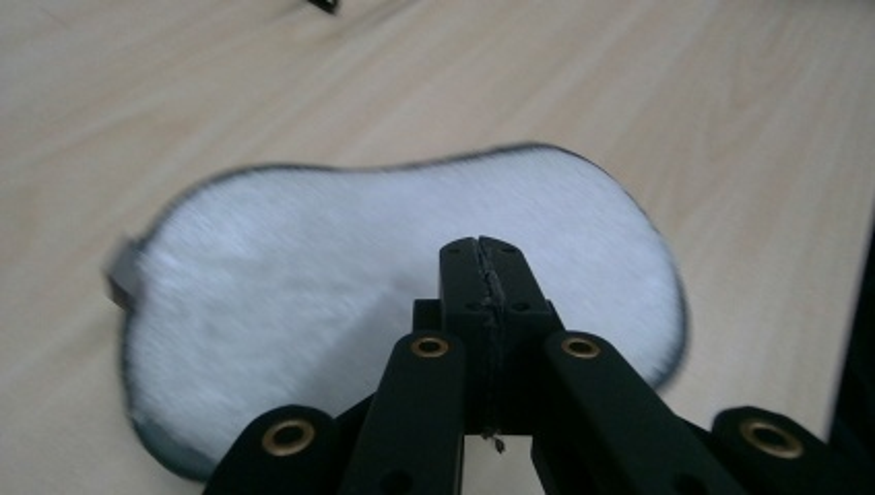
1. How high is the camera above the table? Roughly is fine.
Approximately 0.14 metres
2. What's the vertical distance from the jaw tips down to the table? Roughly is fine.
Approximately 0.04 metres
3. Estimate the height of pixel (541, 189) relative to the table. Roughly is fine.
Approximately 0.00 metres
